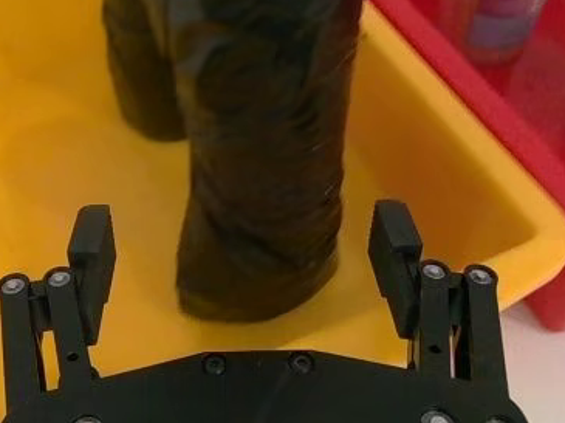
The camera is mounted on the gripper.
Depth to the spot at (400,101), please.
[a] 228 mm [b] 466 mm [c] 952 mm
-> [a]
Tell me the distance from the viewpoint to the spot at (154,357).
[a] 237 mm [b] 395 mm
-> [a]
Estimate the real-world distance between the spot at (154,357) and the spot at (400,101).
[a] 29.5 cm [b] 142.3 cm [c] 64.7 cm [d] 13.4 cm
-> [d]
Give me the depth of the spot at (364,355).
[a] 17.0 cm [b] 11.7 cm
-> [a]
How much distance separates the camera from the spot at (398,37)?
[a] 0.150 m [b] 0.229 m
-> [b]
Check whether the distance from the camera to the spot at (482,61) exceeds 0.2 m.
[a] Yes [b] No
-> [a]
